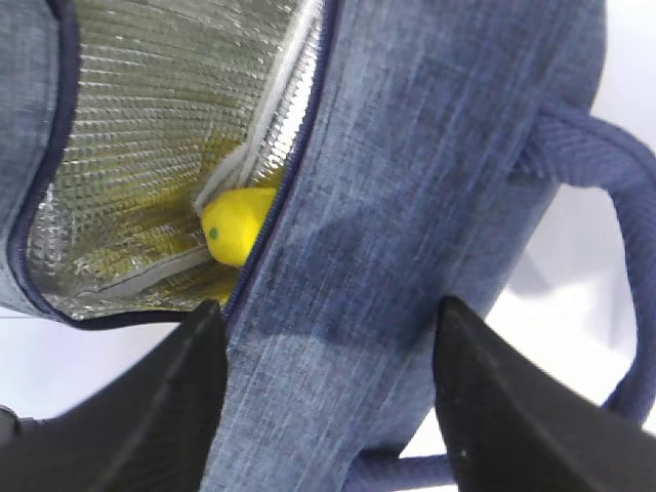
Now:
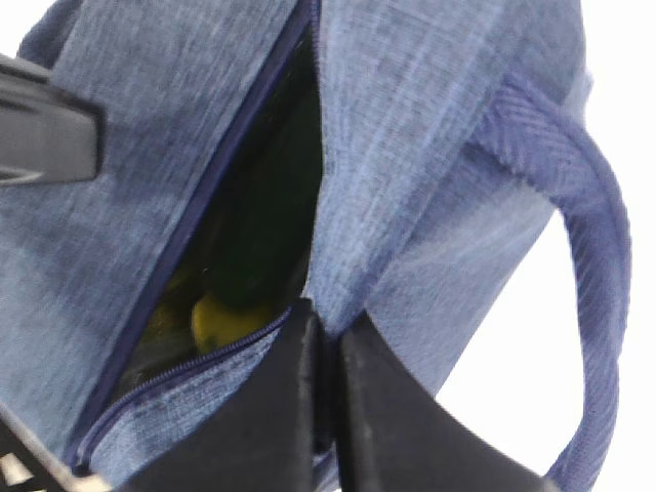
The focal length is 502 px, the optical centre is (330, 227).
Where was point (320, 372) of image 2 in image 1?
on the gripper
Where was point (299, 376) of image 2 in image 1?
on the gripper
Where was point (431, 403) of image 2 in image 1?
on the gripper
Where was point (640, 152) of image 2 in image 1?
out of view
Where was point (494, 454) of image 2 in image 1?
on the gripper
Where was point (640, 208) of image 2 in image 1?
out of view
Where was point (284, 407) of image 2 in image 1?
on the gripper
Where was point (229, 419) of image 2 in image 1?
on the gripper
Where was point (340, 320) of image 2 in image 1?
moved
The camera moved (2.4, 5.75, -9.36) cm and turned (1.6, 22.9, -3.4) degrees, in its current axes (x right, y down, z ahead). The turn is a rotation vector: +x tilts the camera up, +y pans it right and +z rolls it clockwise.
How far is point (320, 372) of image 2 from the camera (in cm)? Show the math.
Same point in image 1: it moves with the camera, so can't triangulate
Depth by eye ≈ 9.8 cm
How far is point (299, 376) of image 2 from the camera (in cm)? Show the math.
Same point in image 1: it moves with the camera, so can't triangulate
Depth by eye ≈ 8.3 cm
